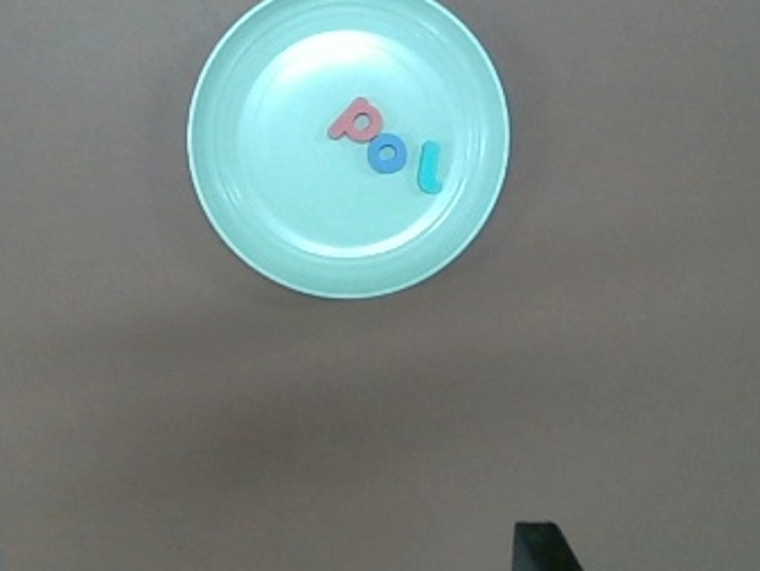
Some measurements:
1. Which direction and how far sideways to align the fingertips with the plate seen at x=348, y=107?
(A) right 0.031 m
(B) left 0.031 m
A
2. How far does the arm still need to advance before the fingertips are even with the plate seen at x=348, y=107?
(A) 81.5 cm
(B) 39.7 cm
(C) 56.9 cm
B
